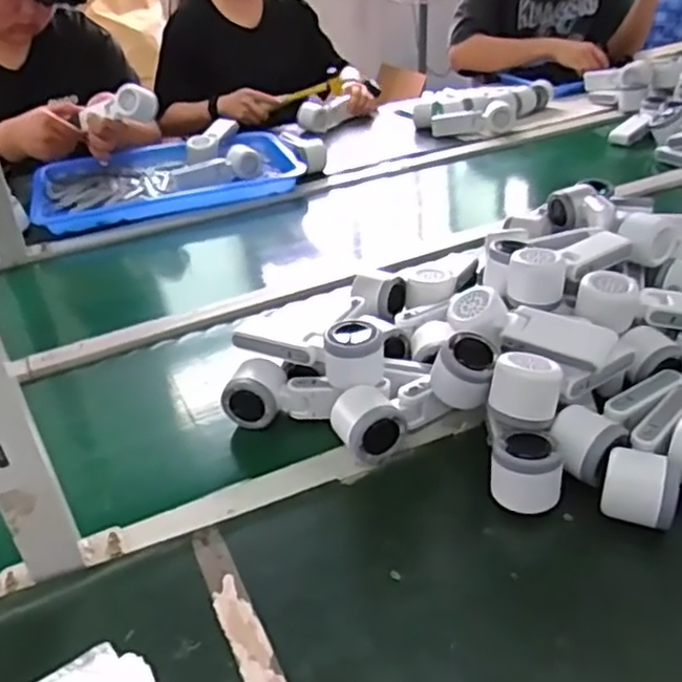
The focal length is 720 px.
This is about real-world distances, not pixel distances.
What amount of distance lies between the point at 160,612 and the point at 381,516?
0.20m

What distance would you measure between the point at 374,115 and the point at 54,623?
1386 mm

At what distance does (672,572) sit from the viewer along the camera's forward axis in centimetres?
56.9

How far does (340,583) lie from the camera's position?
0.57 metres

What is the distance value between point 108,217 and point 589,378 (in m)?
0.86

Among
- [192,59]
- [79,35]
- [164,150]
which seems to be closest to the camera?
[164,150]

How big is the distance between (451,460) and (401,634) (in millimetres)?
183

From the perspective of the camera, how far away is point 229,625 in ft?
1.76

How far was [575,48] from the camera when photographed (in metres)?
1.68

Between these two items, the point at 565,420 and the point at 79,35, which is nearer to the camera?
the point at 565,420

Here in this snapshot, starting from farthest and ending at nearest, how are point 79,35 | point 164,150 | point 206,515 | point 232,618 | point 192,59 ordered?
point 192,59 → point 79,35 → point 164,150 → point 206,515 → point 232,618

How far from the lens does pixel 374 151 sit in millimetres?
1612

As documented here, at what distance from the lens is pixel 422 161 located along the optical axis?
4.566 feet

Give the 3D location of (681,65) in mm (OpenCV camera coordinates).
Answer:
(701, -567, 1478)

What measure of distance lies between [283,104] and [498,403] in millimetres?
1196

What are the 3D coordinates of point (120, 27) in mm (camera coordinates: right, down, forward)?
(-754, -1069, 2450)

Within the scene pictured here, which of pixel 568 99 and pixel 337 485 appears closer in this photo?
pixel 337 485

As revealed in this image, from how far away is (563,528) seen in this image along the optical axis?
23.54 inches

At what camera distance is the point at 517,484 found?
605 mm

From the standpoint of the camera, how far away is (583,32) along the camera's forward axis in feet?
6.24

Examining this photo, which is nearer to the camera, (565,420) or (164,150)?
(565,420)

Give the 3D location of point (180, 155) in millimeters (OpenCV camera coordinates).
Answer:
(-314, -364, 1410)

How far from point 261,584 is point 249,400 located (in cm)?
20.5
